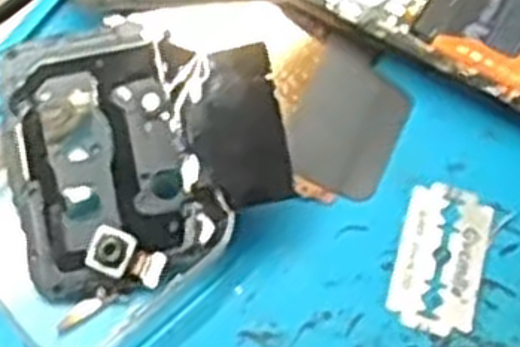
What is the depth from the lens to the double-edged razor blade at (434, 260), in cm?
29.0
